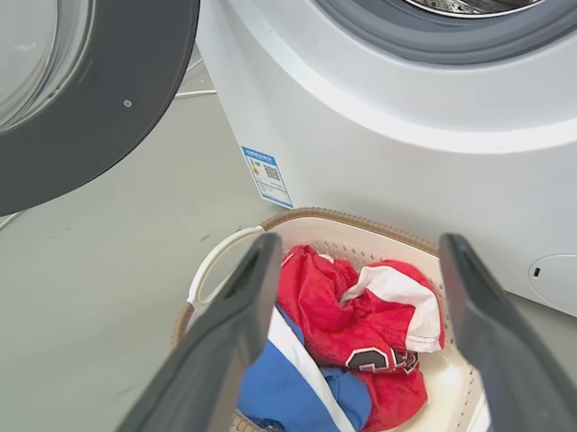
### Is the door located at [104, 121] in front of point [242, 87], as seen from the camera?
Yes

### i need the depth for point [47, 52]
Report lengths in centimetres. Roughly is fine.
Around 37 cm

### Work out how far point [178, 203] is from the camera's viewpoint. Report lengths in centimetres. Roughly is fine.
Around 82 cm

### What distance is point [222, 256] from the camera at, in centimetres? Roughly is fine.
Around 46 cm

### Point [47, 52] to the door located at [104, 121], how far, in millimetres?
Around 75 mm

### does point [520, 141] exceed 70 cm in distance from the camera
No

